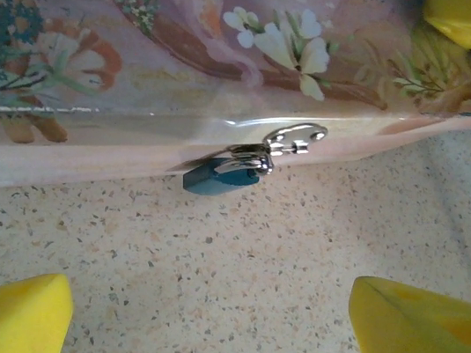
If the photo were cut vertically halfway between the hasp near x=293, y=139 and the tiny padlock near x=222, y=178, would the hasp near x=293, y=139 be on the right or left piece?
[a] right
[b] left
[a] right
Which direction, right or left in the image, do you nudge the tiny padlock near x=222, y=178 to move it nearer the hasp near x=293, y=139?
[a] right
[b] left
[a] right
